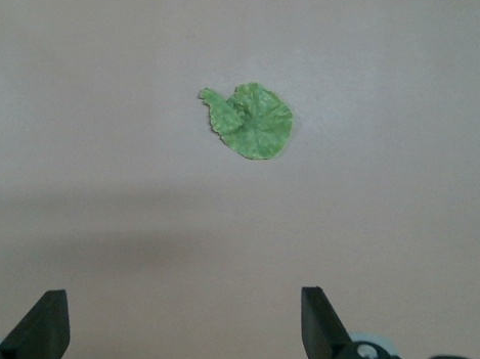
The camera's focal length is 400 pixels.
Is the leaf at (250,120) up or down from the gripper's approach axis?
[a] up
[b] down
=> a
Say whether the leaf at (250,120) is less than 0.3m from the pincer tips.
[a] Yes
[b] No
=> b
